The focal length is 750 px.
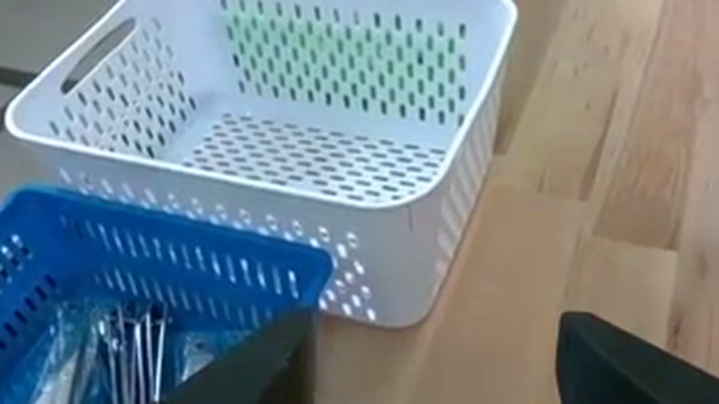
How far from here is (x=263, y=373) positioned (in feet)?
0.27

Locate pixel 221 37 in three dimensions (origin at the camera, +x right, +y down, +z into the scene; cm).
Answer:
(-7.6, -9.1, 41.7)

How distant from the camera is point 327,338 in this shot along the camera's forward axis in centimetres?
32.0

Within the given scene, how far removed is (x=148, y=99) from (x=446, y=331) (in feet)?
0.66

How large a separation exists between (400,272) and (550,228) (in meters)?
0.10

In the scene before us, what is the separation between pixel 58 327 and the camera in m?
0.33

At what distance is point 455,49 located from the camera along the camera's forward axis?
0.36m

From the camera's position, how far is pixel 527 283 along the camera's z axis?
1.075ft

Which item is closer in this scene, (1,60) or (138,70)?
(138,70)

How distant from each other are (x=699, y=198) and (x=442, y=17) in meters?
0.15

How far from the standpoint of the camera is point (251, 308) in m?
0.31

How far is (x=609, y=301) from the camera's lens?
31.5 centimetres

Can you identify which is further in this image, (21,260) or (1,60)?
(1,60)

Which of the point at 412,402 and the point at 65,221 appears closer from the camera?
the point at 412,402

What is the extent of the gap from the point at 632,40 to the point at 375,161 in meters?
0.18

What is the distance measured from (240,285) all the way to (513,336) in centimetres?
11.5

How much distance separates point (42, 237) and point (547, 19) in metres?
0.33

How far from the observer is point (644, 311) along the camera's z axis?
0.31 metres

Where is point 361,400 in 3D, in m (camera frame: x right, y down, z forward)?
(0.001, 0.080, 0.296)

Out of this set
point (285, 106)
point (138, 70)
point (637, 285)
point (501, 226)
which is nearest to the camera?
point (637, 285)

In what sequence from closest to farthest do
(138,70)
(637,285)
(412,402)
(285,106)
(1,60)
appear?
1. (412,402)
2. (637,285)
3. (138,70)
4. (285,106)
5. (1,60)

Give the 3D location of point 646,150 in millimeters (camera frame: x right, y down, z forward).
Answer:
(147, -26, 379)

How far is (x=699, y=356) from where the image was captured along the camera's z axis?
0.29 m
